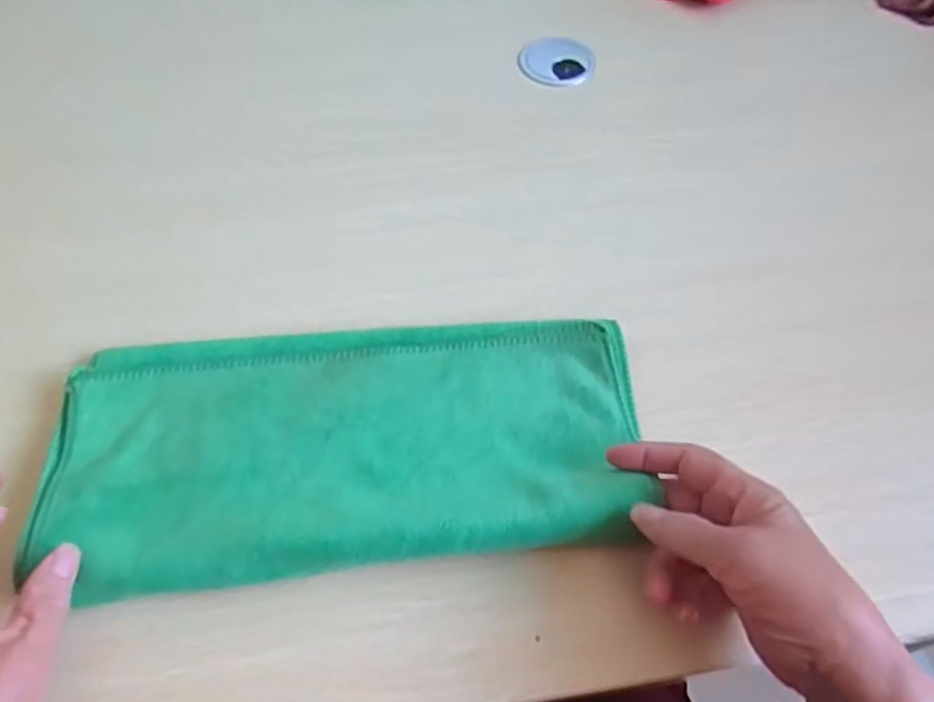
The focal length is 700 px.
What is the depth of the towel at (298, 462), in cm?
40.1
